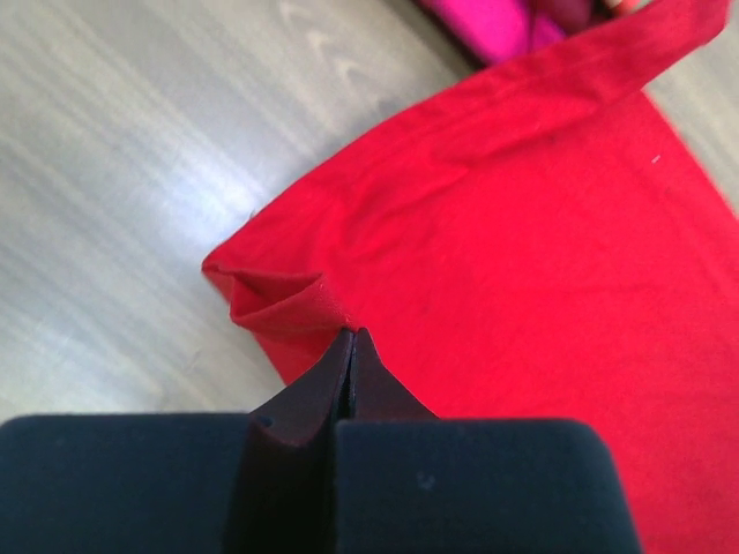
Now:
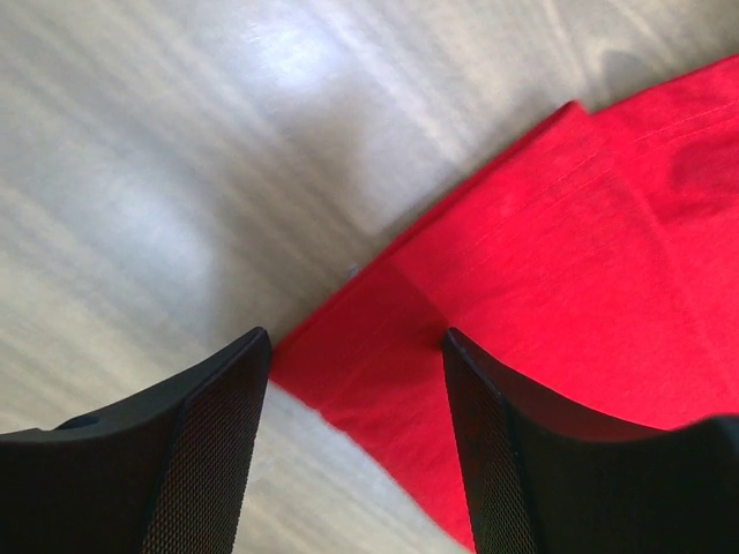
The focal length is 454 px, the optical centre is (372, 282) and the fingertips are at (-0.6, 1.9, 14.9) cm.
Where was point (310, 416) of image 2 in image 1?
[230, 316]
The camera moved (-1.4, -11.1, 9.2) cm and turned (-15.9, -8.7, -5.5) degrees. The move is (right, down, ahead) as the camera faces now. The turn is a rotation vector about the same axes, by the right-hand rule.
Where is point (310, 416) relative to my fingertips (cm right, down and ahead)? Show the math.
In image 1: (230, 316)
Lens distortion: small
With the camera's turn undone = (230, 316) rotated by (15.9, 8.7, 5.5) degrees = (304, 179)
Shift in y = 179 − 416 = -237 px
Pixels from centre = 179 − 282 = -103 px
Depth = (focal length × move down − pixels from centre × move ahead) / shift = (454 × (-11.1) − (-103) × 9.2) / (-237) = (-5039.4 − (-947.6)) / (-237) = -4091.8 / (-237) = 17.3 cm
Right of the camera = (x − centre x) × depth / focal length = (310 − 372) × 17.3 / 454 = -2.4 cm
Down from the camera = (y − centre y) × depth / focal length = (416 − 282) × 17.3 / 454 = 5.1 cm
Offset = (right, down, depth) − fingertips = (-2.4, 5.1, 17.3) − (-0.6, 1.9, 14.9) = (-1.8, 3.2, 2.4) cm
Would the fingertips close on that exact spot? no
